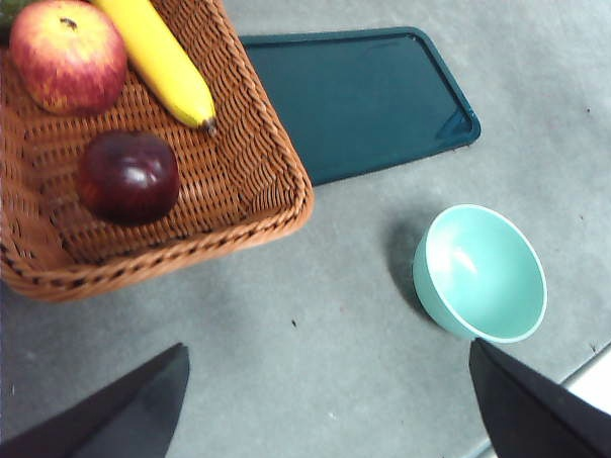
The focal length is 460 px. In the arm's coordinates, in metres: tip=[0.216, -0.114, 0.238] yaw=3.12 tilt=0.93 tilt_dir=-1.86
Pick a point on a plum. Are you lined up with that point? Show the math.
Plum: pixel (127, 177)
Going straight down, the gripper lands at: (221, 447)
Gap right in the image ≈ -0.083 m
Gap up in the image ≈ 0.138 m
Image right, in the arm's axes = (cos(yaw), sin(yaw)) = (cos(3.12), sin(3.12)) = (-1.000, 0.022)
Image up, in the arm's axes = (-sin(yaw), cos(yaw)) = (-0.022, -1.000)
Move = gap right · image right + gap up · image up = -0.083 · (-1.000, 0.022) + 0.138 · (-0.022, -1.000) = (0.080, -0.140) m
New position = tip + move = (0.216, -0.114) + (0.080, -0.140) = (0.296, -0.254) m
Length of the move = √(0.080² + (-0.140)²) = 0.161 m
Lined up (within 0.02 m)? 0.161 ≥ 0.02, so no
